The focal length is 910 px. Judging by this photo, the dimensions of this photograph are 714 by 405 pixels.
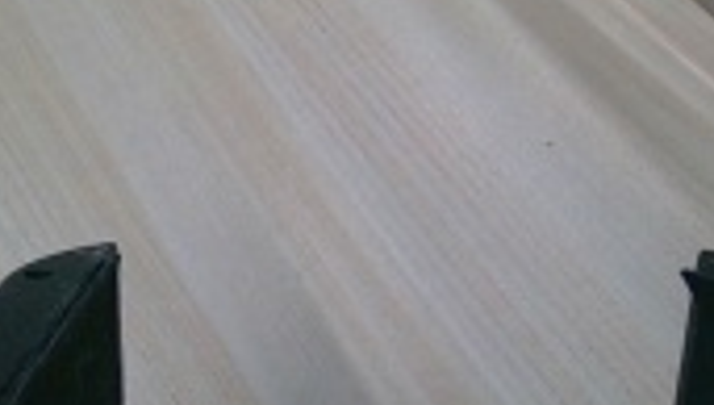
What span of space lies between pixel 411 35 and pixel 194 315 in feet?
0.231

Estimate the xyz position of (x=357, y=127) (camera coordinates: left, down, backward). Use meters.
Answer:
(0.000, -0.014, -0.172)

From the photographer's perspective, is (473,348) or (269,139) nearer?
(473,348)

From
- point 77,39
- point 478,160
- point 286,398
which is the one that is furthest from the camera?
point 77,39

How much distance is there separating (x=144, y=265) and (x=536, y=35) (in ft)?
0.285

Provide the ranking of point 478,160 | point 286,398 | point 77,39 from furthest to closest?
point 77,39 > point 478,160 > point 286,398

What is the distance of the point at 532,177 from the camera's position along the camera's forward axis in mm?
164

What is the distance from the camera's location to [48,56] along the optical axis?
18.7 cm

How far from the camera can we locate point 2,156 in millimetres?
175

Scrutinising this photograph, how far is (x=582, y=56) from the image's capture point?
0.578ft

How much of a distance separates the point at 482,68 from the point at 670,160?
39 millimetres

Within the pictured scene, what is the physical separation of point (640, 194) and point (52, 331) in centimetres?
11.3

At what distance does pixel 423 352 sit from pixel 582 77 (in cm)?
6.3

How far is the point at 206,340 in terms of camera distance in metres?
0.152

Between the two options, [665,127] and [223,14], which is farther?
[223,14]

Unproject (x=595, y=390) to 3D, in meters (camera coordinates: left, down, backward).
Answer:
(-0.037, 0.030, -0.143)

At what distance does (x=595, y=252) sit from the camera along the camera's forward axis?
0.510 ft

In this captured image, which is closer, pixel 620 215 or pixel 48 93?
pixel 620 215

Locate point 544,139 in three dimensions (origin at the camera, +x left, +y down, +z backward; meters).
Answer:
(-0.034, -0.011, -0.167)

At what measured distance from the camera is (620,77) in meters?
0.173

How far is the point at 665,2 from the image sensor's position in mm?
182

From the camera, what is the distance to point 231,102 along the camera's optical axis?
0.580ft

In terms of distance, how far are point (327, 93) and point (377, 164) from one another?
1.9 cm
